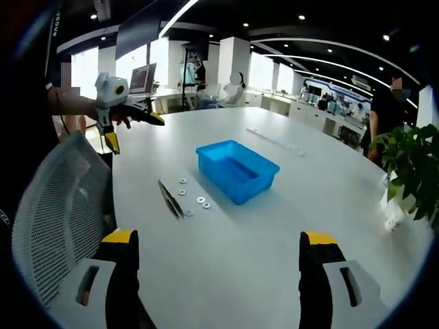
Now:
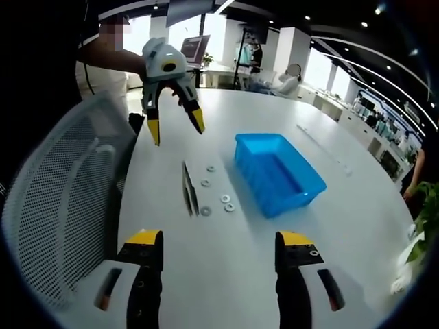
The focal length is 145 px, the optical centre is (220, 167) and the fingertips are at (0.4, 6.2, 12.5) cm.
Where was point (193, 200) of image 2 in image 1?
[176, 207]
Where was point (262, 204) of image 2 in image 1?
[231, 196]
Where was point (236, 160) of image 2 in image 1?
[201, 169]
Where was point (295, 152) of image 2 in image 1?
[247, 150]
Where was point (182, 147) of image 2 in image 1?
[155, 170]
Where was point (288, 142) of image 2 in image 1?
[239, 144]
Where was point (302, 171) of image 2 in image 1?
[256, 163]
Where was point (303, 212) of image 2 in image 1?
[268, 194]
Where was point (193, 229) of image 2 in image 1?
[182, 229]
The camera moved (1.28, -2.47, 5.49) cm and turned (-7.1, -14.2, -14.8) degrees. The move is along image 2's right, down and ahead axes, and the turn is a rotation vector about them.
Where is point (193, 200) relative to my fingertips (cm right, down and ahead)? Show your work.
Match in image 1: (176, 207)
Lens distortion: small
Without the rotation = (176, 207) rotated by (7.1, 14.2, 14.8) degrees = (208, 180)
Disparity in y = 180 - 200 = -20 px
Pixels from centre = 180 - 167 = 13 px
Depth = (focal length * move down - pixels from centre * move ahead) / disparity = (145 * (-2.47) - 13 * 5.49) / (-20) = (-358.15 - 71.37) / (-20) = -429.52 / (-20) = 21.5 cm
Right of the camera: about -4.2 cm
Down from the camera: about 5.0 cm
From the fingertips = (right, down, depth) - fingertips = (-4.2, 5.0, 21.5) - (0.4, 6.2, 12.5) = (-4.6, -1.2, 9.0) cm
Is that point where the fingertips would close? no
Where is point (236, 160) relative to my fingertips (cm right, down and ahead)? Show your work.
Match in image 1: (201, 169)
Lens distortion: small
Without the rotation = (201, 169) rotated by (7.1, 14.2, 14.8) degrees = (239, 151)
Disparity in y = 151 - 160 = -9 px, too small to triangulate
Depth by eye: about 29.5 cm
Right of the camera: about 3.3 cm
Down from the camera: about -1.6 cm
From the fingertips = (right, down, depth) - fingertips = (3.3, -1.6, 29.5) - (0.4, 6.2, 12.5) = (2.9, -7.8, 17.0) cm
Is that point where the fingertips would close? no
